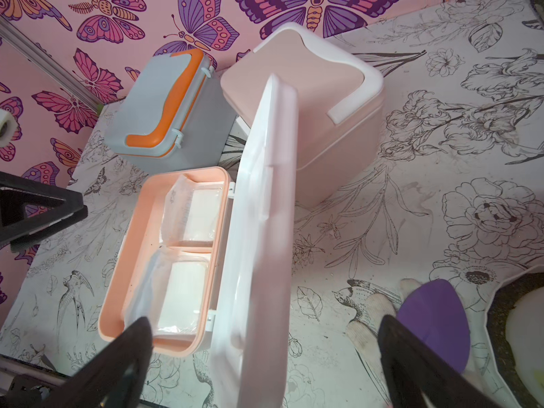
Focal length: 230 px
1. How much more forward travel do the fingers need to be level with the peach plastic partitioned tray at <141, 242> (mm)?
225
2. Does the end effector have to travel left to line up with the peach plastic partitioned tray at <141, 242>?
Yes.
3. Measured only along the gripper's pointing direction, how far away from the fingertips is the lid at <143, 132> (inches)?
12.8
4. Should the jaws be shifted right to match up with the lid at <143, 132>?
No.
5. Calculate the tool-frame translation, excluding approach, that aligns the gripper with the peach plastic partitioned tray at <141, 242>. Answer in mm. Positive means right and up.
-190, -125
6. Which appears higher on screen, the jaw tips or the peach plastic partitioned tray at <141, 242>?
The peach plastic partitioned tray at <141, 242>.
